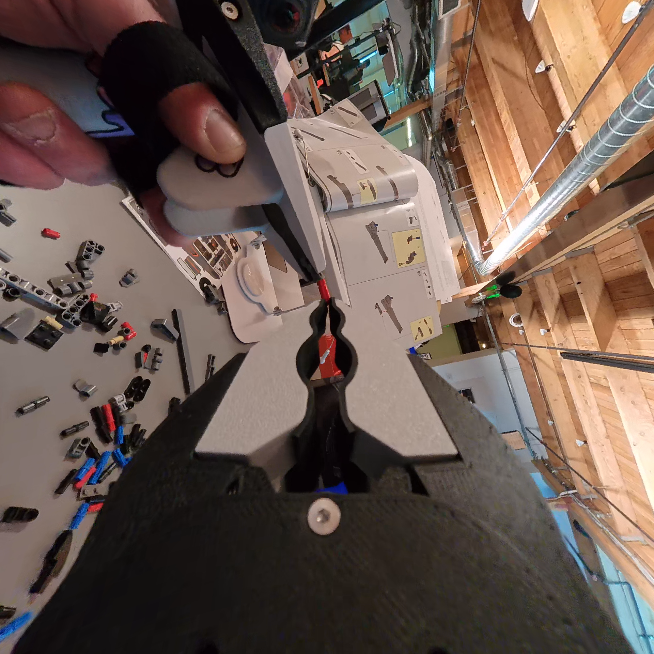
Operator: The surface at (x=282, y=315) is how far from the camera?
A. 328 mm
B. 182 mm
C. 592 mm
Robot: C.
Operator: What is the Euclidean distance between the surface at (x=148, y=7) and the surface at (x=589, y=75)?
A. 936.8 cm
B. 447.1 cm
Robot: B.
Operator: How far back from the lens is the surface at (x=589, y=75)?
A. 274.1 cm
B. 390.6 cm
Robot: A.
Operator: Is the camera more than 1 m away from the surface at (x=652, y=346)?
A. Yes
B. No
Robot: A.
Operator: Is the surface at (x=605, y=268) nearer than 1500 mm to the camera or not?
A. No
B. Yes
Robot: A.
